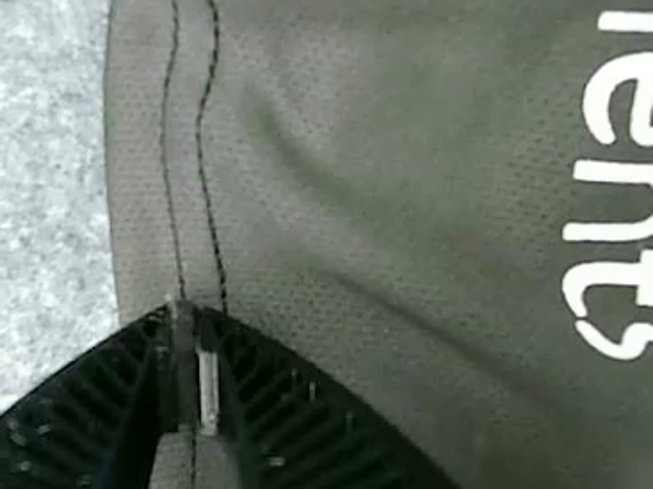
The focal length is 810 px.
The estimated depth of point column 72, row 251 from the camera is 14.3cm.
The dark olive shirt near column 426, row 365 appears at a camera distance of 13.8cm.
The estimated depth of point column 360, row 486 from the camera is 9.1cm.
